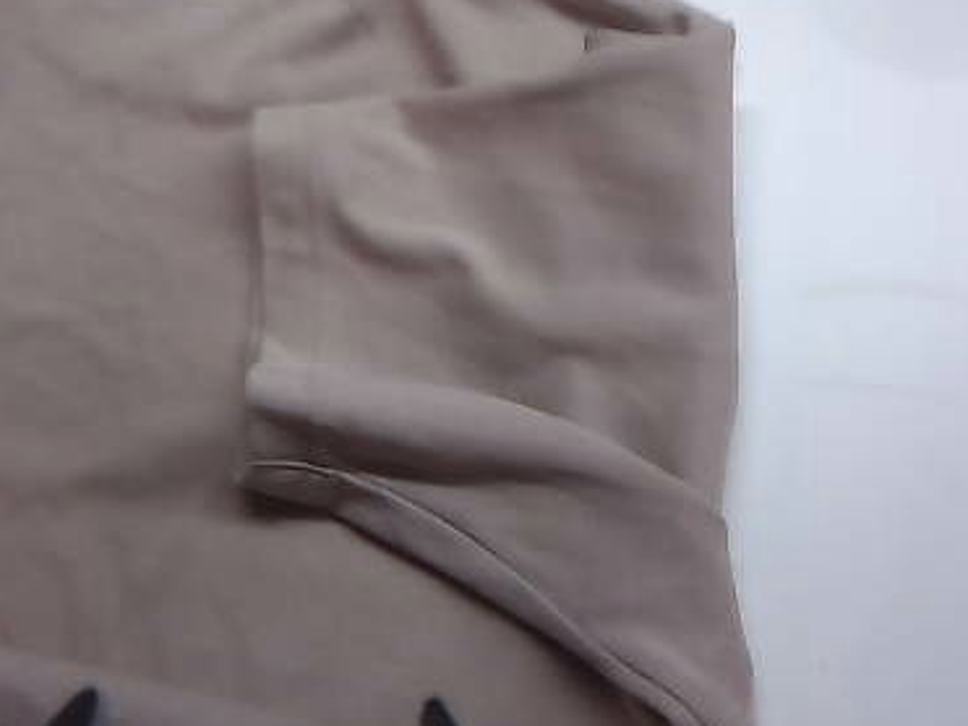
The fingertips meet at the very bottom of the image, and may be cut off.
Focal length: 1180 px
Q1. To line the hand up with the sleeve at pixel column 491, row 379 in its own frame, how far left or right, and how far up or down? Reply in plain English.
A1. The in-plane displacement from the gripper axis to the sleeve at pixel column 491, row 379 amounts to 45 mm to the right and 161 mm down.

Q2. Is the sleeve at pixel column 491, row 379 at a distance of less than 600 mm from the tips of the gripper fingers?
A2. Yes

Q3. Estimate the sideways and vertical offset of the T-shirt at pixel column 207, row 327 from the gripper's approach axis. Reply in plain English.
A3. Go 53 mm to the left and 168 mm down.

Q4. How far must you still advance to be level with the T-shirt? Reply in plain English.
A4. Around 280 mm forward.

